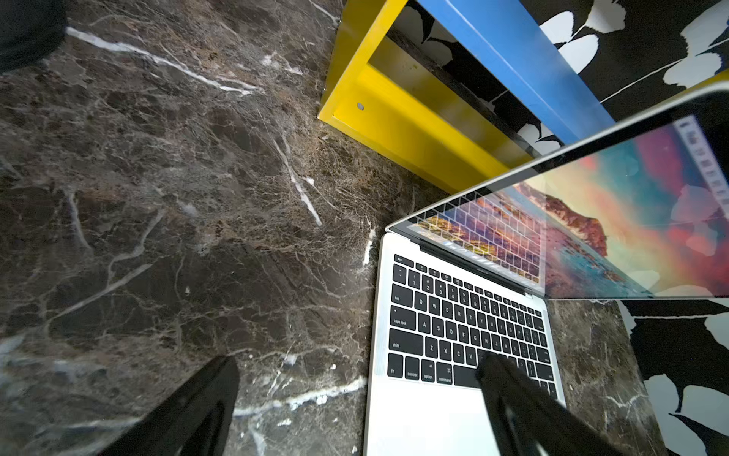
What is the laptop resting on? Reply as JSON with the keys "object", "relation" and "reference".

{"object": "laptop", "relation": "on", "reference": "dark marbled surface"}

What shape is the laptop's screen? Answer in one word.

Rectangular

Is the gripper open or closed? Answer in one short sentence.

The gripper is open.

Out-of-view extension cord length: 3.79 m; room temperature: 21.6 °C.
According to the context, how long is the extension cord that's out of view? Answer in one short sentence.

The extension cord is 3.79 m long.

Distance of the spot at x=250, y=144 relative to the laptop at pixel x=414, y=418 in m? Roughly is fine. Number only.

0.25

